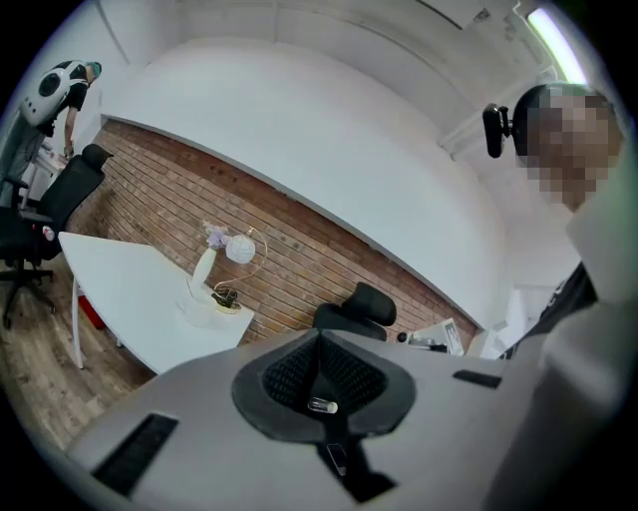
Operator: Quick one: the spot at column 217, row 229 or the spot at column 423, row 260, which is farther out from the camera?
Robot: spot at column 423, row 260
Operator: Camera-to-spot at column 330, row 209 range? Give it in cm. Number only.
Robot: 78.1
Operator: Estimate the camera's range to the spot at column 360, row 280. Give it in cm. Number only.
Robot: 95.6
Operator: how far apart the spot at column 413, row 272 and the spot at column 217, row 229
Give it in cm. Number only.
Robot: 123.2
